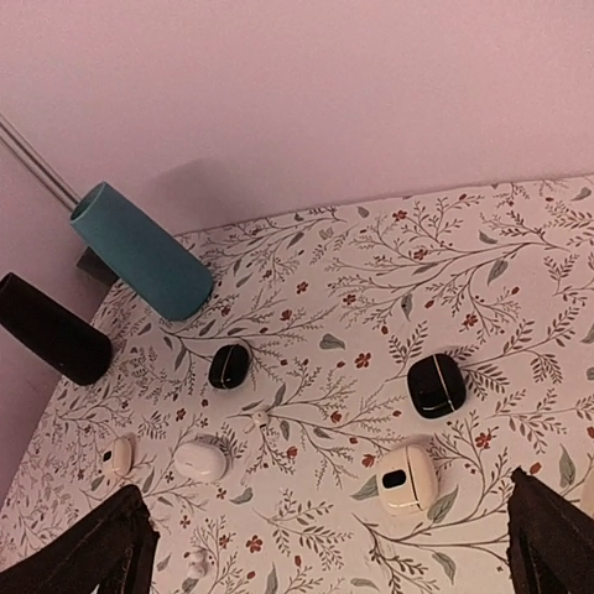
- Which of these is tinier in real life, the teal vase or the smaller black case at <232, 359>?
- The smaller black case.
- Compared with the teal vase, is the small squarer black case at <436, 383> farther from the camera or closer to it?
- Closer.
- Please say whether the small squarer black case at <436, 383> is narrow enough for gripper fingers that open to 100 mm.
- Yes.
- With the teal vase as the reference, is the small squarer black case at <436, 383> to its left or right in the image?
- Right.
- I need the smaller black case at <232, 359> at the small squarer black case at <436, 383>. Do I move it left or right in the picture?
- Right.
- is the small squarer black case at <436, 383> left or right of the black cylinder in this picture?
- Right.
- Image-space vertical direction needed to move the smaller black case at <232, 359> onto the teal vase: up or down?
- Up.
